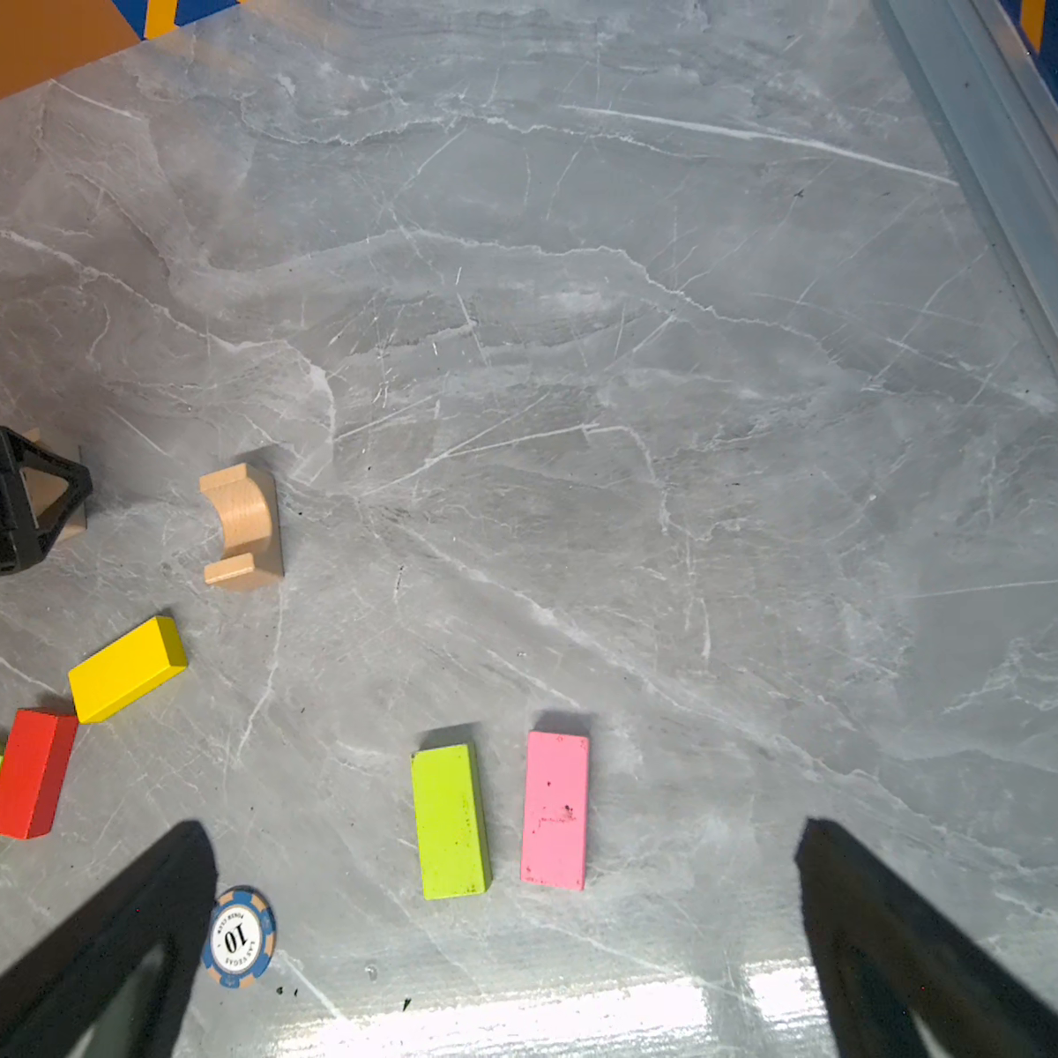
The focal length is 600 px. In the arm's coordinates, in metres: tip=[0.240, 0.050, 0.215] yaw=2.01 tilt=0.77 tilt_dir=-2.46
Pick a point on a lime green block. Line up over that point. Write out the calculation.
Lime green block: pixel (443, 769)
Going straight down, the gripper lands at: (588, 747)
Error right in the image ≈ -0.069 m
Error up in the image ≈ -0.010 m
Image right, in the arm's axes = (cos(yaw), sin(yaw)) = (cos(2.01), sin(2.01)) = (-0.425, 0.905)
Image up, in the arm's axes = (-sin(yaw), cos(yaw)) = (-0.905, -0.425)
Move = error right * image right + error up * image up = -0.069 * (-0.425, 0.905) + (-0.010) * (-0.905, -0.425) = (0.038, -0.058) m
Goal = tip + move = (0.240, 0.050) + (0.038, -0.058) = (0.278, -0.008) m
Length of the move = sqrt(0.038^2 + (-0.058)^2) = 0.069 m
Lined up before the move (within 0.02 m)? 0.069 >= 0.02, so no
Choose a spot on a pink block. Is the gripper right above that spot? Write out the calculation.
Pink block: pixel (555, 784)
Going straight down, the gripper lands at: (588, 747)
Error right in the image ≈ -0.016 m
Error up in the image ≈ -0.015 m
Image right, in the arm's axes = (cos(yaw), sin(yaw)) = (cos(2.01), sin(2.01)) = (-0.425, 0.905)
Image up, in the arm's axes = (-sin(yaw), cos(yaw)) = (-0.905, -0.425)
Move = error right * image right + error up * image up = -0.016 * (-0.425, 0.905) + (-0.015) * (-0.905, -0.425) = (0.020, -0.008) m
Goal = tip + move = (0.240, 0.050) + (0.020, -0.008) = (0.260, 0.042) m
Length of the move = sqrt(0.020^2 + (-0.008)^2) = 0.022 m
Lined up (within 0.02 m)? 0.022 >= 0.02, so no
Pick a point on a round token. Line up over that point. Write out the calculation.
Round token: pixel (237, 953)
Going straight down, the gripper lands at: (588, 747)
Error right in the image ≈ -0.176 m
Error up in the image ≈ -0.093 m
Image right, in the arm's axes = (cos(yaw), sin(yaw)) = (cos(2.01), sin(2.01)) = (-0.425, 0.905)
Image up, in the arm's axes = (-sin(yaw), cos(yaw)) = (-0.905, -0.425)
Move = error right * image right + error up * image up = -0.176 * (-0.425, 0.905) + (-0.093) * (-0.905, -0.425) = (0.159, -0.120) m
Goal = tip + move = (0.240, 0.050) + (0.159, -0.120) = (0.399, -0.070) m
Length of the move = sqrt(0.159^2 + (-0.120)^2) = 0.199 m
Lined up before the move (within 0.02 m)? 0.199 >= 0.02, so no
